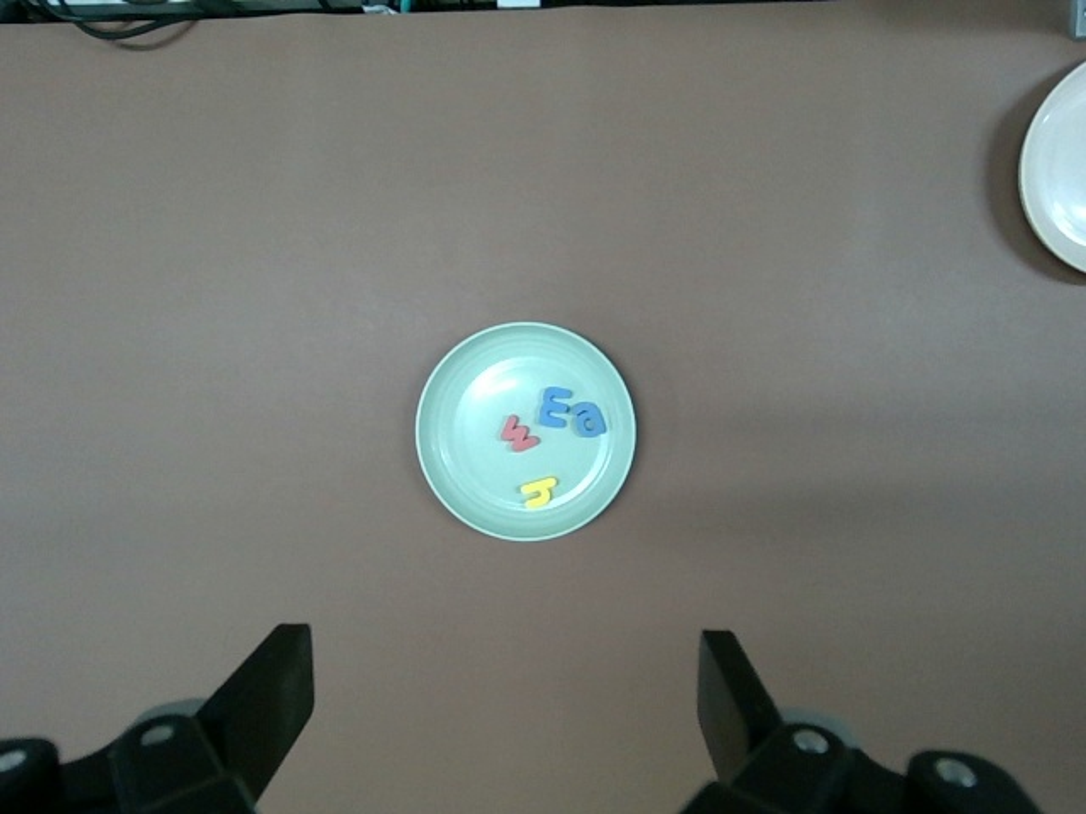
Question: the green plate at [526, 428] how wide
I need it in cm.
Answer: 20.0cm

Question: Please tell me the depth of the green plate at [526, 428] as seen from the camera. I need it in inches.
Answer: 24.3in

